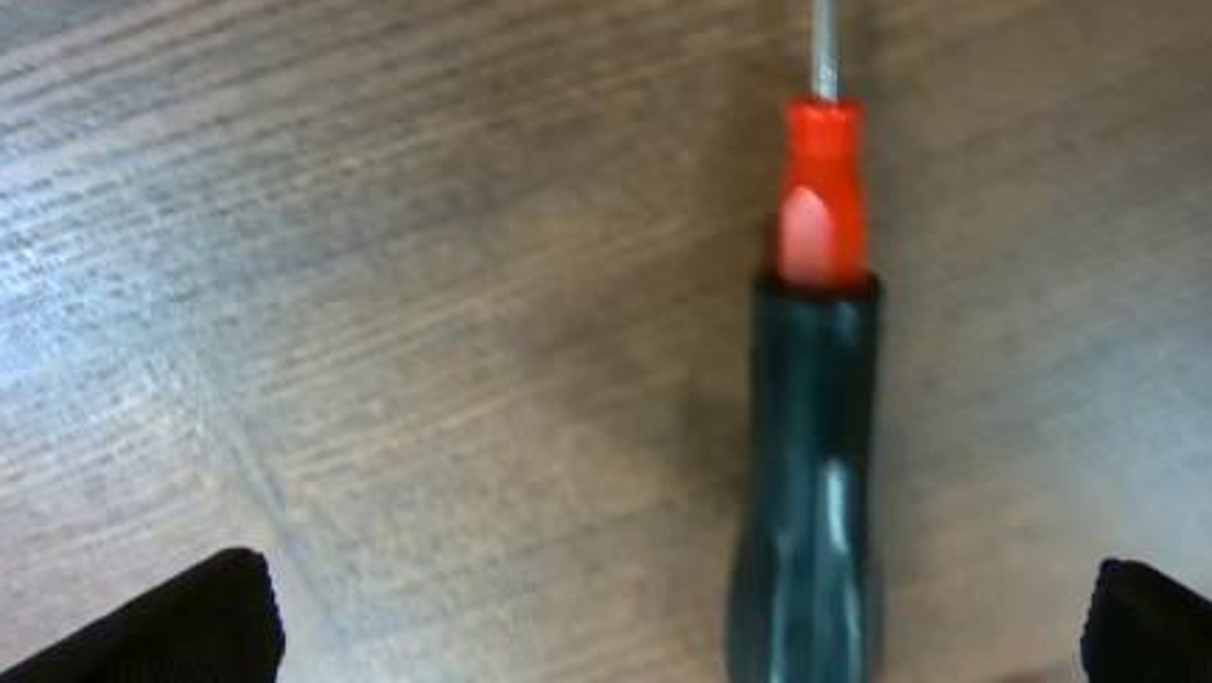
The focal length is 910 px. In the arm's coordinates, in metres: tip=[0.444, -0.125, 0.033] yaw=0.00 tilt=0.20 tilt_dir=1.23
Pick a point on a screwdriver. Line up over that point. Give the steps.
Screwdriver: at (804, 606)
Spot straight below the gripper: (661, 426)
Offset right in the image ≈ 0.019 m
Offset up in the image ≈ -0.019 m
Image right, in the arm's axes = (cos(yaw), sin(yaw)) = (cos(0.00), sin(0.00)) = (1.000, 0.000)
Image up, in the arm's axes = (-sin(yaw), cos(yaw)) = (0.000, 1.000)
Move = offset right × image right + offset up × image up = 0.019 × (1.000, 0.000) + (-0.019) × (0.000, 1.000) = (0.019, -0.019) m
Target = tip + move = (0.444, -0.125) + (0.019, -0.019) = (0.463, -0.144) m
Distance to move = √(0.019² + (-0.019)²) = 0.027 m
Lined up before moving (within 0.02 m)? 0.027 ≥ 0.02, so no
